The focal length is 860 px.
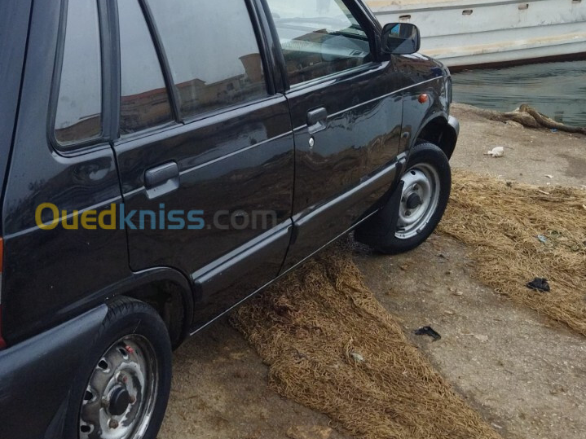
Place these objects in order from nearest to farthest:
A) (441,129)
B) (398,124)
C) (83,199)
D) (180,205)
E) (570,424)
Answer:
(83,199), (180,205), (570,424), (398,124), (441,129)

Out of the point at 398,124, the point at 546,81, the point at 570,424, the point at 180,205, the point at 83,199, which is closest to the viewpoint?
the point at 83,199

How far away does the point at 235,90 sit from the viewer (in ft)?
10.2

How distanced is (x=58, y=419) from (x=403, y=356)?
1.89 meters

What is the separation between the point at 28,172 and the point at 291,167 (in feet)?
4.70

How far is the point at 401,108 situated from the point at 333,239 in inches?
30.9

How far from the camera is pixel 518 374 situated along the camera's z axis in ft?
13.2

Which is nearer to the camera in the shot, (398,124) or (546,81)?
(398,124)

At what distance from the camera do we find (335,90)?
3722mm

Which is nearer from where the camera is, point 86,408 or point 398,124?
point 86,408

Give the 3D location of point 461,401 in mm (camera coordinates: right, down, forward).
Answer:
(674, 744, 3672)

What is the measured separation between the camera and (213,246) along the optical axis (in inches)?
121

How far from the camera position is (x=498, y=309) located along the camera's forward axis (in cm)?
464

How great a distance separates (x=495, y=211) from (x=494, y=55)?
8866mm

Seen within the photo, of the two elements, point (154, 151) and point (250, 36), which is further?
point (250, 36)

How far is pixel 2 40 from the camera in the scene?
7.08 ft

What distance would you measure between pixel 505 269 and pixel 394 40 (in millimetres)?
1582

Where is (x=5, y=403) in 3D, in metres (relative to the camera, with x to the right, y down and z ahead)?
(-0.74, 0.48, 2.15)

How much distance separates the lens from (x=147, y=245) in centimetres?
269

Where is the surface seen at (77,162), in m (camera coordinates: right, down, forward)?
(-0.60, -0.16, 2.34)

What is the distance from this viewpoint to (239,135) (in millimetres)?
3068

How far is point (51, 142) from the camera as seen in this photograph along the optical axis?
7.40 feet

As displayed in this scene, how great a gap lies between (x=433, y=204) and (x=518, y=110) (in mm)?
4320
